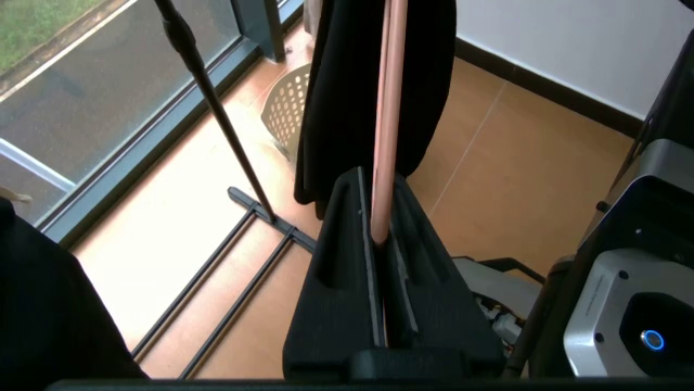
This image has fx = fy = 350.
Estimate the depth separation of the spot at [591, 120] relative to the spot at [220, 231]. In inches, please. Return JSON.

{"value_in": 8.1}

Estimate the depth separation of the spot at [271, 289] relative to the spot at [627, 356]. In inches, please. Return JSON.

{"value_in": 34.7}

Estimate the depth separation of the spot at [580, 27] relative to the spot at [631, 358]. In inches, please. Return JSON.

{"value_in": 37.2}

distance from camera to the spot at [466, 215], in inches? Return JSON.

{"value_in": 48.2}

